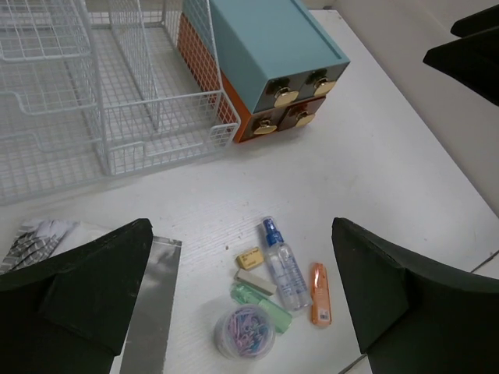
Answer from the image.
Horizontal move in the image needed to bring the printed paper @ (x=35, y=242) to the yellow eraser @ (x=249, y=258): right.
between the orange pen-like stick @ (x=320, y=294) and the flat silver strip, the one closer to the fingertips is the flat silver strip.
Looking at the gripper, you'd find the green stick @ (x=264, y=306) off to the right in this shot.
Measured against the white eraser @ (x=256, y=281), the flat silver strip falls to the left in the image.
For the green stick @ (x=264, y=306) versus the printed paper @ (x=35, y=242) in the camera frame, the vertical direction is down.
